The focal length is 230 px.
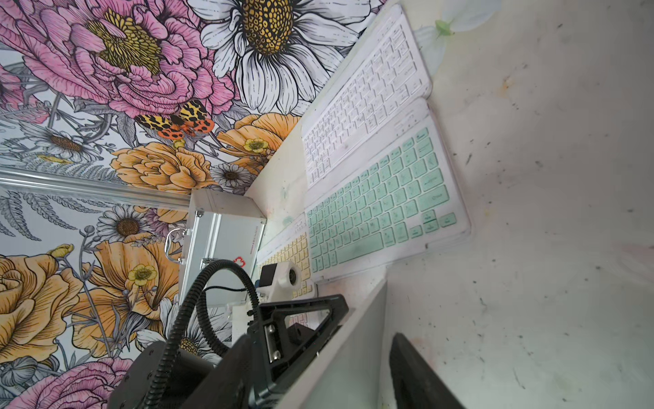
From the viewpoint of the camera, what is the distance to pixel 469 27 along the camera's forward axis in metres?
0.222

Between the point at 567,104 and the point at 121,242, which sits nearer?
the point at 567,104

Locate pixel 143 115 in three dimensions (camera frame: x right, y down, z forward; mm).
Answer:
(-372, -193, 479)

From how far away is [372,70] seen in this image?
32.0 centimetres

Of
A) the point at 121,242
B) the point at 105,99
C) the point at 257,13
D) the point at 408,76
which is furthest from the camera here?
the point at 121,242

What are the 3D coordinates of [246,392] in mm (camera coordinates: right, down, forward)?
(-28, 62, 86)

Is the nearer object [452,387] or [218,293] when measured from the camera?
[452,387]

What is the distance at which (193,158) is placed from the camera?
0.621 metres

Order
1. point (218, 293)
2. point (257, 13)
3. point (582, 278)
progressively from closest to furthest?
point (582, 278), point (257, 13), point (218, 293)

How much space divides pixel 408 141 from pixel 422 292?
153mm

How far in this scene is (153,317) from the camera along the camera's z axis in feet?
2.097

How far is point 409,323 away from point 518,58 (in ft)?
0.788

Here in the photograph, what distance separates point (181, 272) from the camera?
0.579 m

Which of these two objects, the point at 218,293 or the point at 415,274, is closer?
the point at 415,274

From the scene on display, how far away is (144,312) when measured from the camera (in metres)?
0.632

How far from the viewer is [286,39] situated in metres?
0.380

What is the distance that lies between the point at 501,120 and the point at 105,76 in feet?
1.925

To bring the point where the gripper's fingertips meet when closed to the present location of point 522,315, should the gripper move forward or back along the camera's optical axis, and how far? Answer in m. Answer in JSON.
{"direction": "forward", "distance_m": 0.073}

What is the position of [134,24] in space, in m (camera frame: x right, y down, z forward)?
(-0.275, -0.261, 0.337)

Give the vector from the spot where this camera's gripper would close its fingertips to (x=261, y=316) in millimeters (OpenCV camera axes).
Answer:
(-53, 34, 108)

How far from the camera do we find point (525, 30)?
18.6cm

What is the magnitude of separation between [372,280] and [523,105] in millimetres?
211

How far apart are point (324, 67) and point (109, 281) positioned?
73.3cm

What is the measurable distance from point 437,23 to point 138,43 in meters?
0.433

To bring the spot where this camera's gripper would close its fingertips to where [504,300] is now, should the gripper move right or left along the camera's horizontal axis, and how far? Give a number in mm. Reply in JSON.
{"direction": "right", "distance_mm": 141}

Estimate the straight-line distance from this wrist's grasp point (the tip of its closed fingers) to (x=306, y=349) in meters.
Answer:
0.104

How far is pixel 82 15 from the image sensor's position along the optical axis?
1.053 feet
